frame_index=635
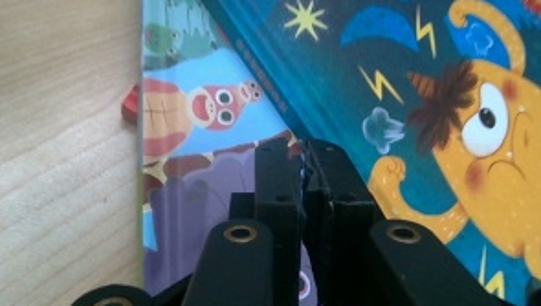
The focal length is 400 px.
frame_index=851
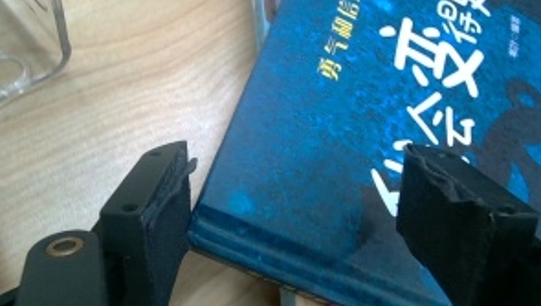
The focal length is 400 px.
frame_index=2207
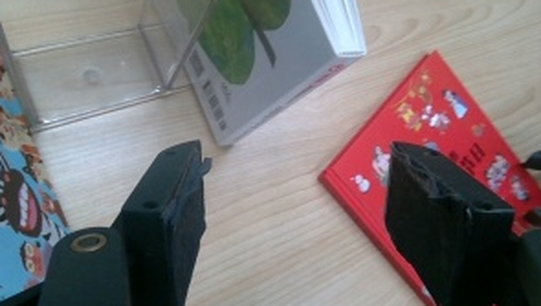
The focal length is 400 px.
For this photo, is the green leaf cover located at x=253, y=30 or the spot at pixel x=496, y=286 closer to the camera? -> the spot at pixel x=496, y=286
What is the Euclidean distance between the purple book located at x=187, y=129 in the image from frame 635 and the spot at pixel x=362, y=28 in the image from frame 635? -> Around 7.6cm.
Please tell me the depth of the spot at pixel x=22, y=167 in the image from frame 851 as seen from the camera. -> Roughly 11.6cm from the viewpoint.
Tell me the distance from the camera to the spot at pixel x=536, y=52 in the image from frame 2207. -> 45.3cm, roughly.
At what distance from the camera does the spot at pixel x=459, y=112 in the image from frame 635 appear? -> That's 15.6cm.
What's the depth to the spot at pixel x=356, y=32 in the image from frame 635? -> It's 14.9cm away.
